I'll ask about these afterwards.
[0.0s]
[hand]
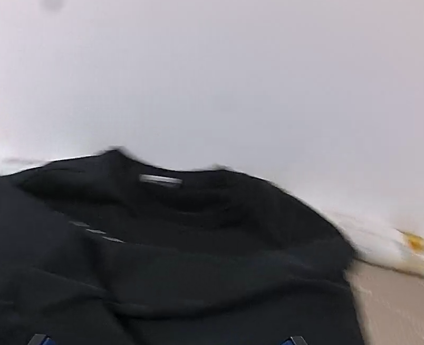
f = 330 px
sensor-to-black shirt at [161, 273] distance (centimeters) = 30.6
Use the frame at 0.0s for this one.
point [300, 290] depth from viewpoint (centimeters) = 30.3
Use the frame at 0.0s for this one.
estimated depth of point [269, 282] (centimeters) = 29.6
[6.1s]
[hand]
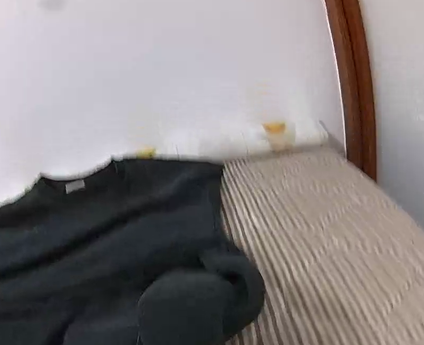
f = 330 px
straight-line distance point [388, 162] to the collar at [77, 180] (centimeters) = 63.1
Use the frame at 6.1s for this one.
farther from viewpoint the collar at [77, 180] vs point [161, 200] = collar at [77, 180]
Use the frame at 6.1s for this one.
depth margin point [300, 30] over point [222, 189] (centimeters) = 10.0
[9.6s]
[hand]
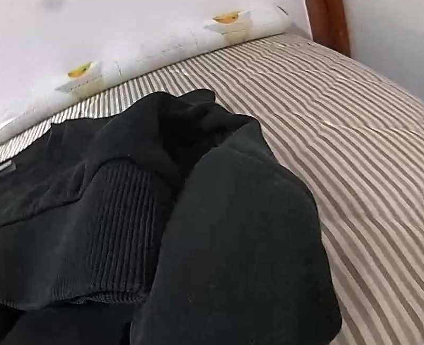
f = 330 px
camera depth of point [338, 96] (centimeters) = 30.5
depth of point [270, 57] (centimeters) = 42.8
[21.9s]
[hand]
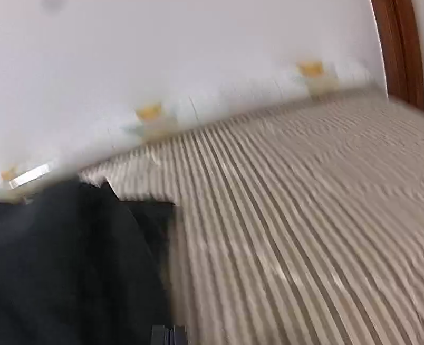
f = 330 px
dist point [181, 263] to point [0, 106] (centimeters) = 44.1
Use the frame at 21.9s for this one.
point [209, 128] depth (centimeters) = 46.1
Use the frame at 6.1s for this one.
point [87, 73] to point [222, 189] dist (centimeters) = 34.3
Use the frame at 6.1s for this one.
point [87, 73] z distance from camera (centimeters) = 58.2
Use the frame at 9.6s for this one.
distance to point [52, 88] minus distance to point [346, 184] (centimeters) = 28.3
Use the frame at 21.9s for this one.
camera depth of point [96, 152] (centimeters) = 45.6
